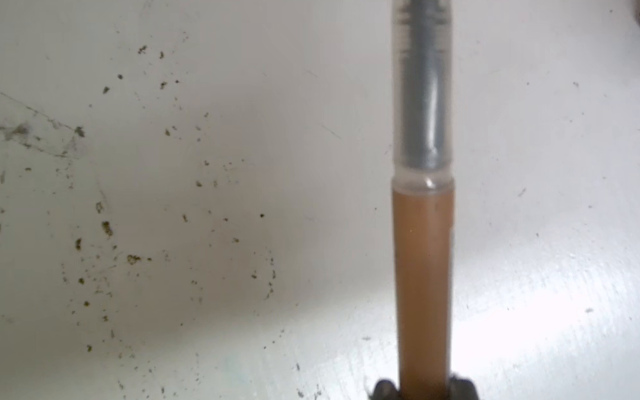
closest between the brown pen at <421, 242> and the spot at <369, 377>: The brown pen at <421, 242>.
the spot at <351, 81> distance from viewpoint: 16 centimetres.
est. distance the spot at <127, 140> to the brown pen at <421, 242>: 13 centimetres.
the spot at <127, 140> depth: 17 centimetres.
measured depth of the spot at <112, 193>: 17 centimetres.
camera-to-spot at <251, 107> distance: 17 centimetres.
